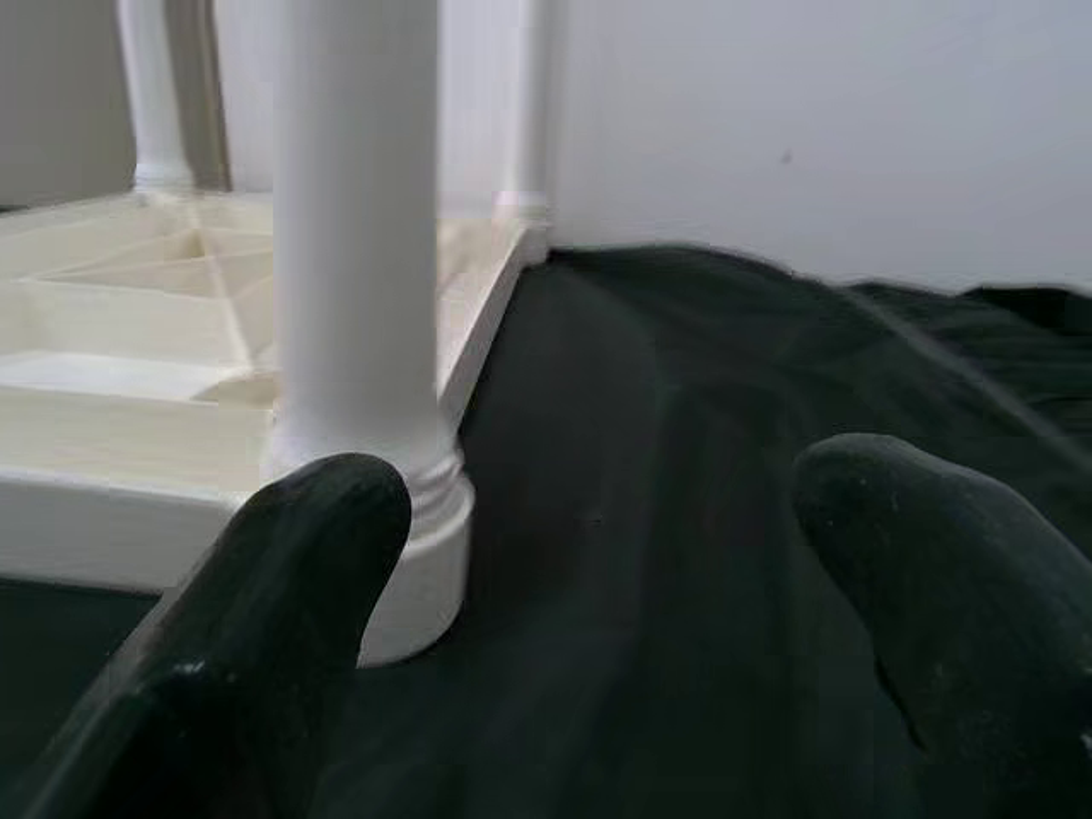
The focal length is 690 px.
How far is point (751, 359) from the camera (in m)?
0.394
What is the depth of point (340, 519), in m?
0.079
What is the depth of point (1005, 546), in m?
0.065
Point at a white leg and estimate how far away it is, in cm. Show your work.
Position in the image: (164, 171)
Edge pixels: (130, 98), (176, 94)
Apparent size = sqrt((176 - 130)^2 + (98 - 94)^2) = 46 px
Real size: about 3.9 cm
Depth = focal length * real size / apparent size = 690 * 3.9 / 46 = 58.5 cm
